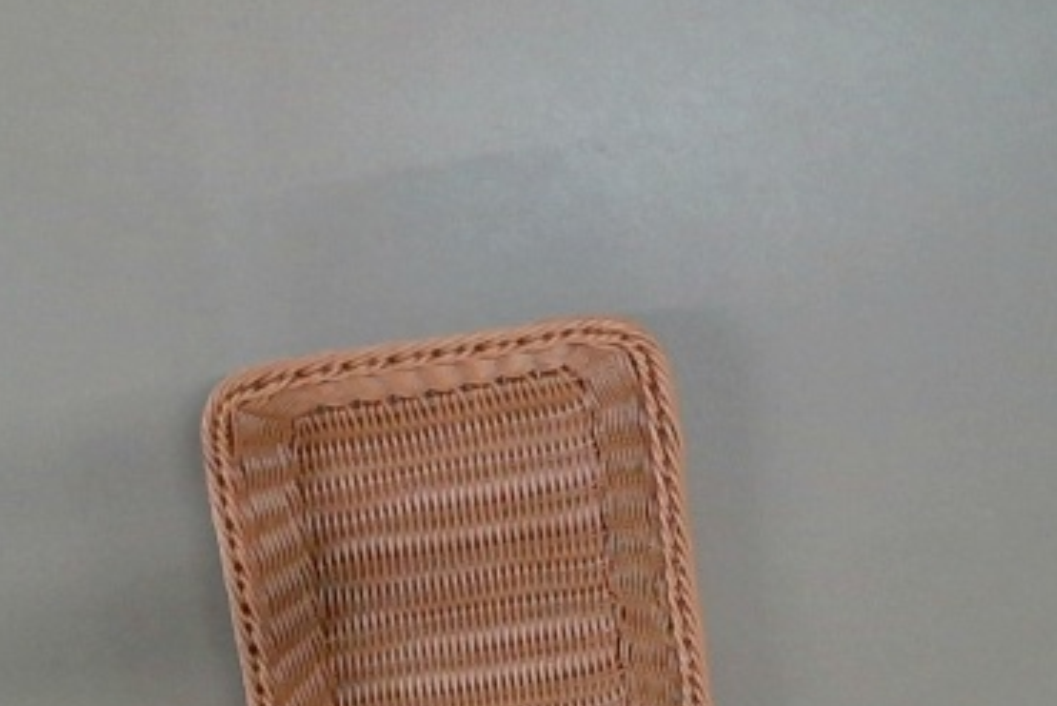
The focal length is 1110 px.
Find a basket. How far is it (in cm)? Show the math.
Location: (452, 527)
Opposite edges: (248, 677), (697, 613)
Size in the image = √((697 − 248)² + (677 − 613)²) = 454 px
True size ≈ 23.5 cm
Depth = focal length × true size / size in the image = 1110 × 23.5 / 454 = 57.5 cm
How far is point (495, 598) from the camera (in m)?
0.626
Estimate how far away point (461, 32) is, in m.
0.599
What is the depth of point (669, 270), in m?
0.614
